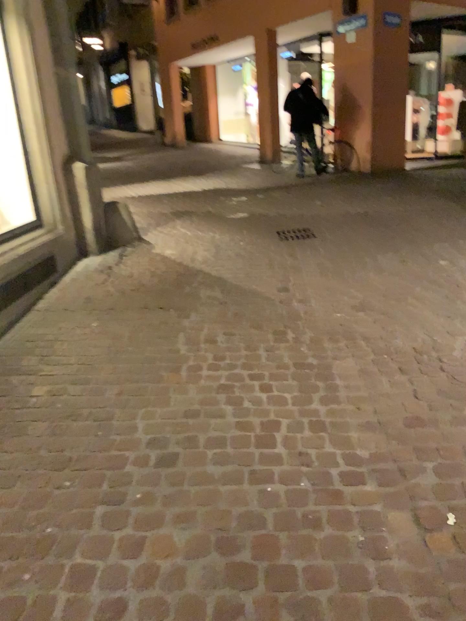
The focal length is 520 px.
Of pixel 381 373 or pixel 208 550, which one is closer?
pixel 208 550

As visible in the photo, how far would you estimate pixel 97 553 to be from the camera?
5.31ft

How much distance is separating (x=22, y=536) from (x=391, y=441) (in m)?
1.39

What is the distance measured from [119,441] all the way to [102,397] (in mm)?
375

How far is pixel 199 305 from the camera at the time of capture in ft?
11.6

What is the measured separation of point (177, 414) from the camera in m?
2.31

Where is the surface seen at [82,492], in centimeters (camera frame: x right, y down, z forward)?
(-54, 69, 187)

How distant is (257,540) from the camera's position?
164cm

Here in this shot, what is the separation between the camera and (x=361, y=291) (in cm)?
360

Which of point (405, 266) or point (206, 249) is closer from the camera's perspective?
point (405, 266)

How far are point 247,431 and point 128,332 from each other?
1.28m

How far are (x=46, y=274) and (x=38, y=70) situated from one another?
1.67 m

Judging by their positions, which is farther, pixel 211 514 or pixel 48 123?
pixel 48 123

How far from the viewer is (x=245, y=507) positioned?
1.78 m

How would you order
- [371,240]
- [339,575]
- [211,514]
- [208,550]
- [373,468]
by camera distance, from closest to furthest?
[339,575], [208,550], [211,514], [373,468], [371,240]

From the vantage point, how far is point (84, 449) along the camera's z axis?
2.10 metres

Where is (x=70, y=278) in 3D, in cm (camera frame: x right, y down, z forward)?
(-132, -20, 423)

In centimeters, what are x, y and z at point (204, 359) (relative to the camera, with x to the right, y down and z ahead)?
(-15, 30, 279)

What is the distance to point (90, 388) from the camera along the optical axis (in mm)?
2551

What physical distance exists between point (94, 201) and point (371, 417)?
11.8ft

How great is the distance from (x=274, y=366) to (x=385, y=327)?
79 centimetres

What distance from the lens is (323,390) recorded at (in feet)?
8.03

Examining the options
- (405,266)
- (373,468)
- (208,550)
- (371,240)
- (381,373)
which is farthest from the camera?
(371,240)
